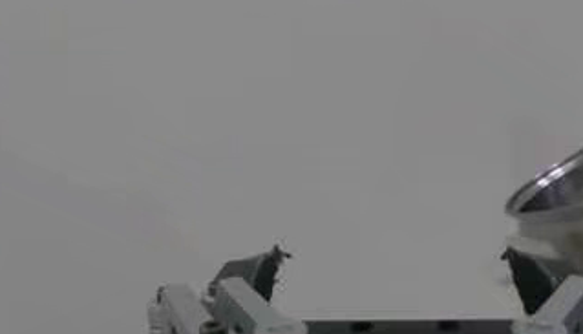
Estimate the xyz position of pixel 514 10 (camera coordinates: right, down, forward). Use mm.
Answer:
(289, -203, 740)

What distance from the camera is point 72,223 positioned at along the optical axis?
2.510 ft

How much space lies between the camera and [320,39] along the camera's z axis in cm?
74.8

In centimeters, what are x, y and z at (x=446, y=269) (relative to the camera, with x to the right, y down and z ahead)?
(19.5, 12.7, 74.6)

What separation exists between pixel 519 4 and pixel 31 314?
716 millimetres

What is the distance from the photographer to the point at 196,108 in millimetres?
755

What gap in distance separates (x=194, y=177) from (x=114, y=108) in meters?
0.13

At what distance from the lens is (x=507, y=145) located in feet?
2.43

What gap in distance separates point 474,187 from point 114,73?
18.41 inches

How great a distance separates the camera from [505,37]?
2.428 feet

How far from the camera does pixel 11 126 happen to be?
766mm

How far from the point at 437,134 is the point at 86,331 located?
488 millimetres

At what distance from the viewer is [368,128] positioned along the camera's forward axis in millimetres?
747

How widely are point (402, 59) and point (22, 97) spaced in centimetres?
46.7

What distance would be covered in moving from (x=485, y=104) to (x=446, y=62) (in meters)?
0.07

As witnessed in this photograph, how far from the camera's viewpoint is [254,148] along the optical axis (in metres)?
0.75

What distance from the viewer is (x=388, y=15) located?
0.74 m

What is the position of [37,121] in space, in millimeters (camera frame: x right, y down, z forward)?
(-304, -57, 764)
